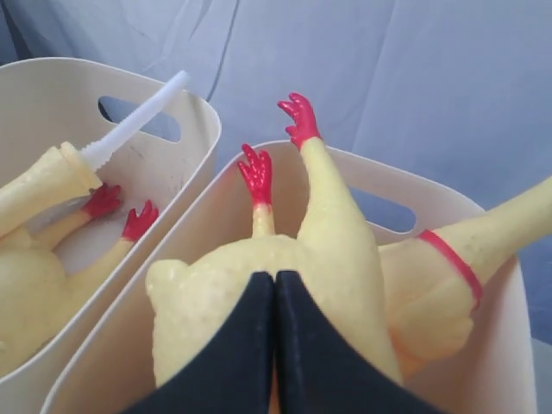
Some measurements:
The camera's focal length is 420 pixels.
the spot at pixel (366, 27) depth: 392 mm
the spot at pixel (162, 90) depth: 309 mm
the spot at pixel (502, 22) depth: 347 mm
the spot at pixel (370, 370) depth: 70 mm
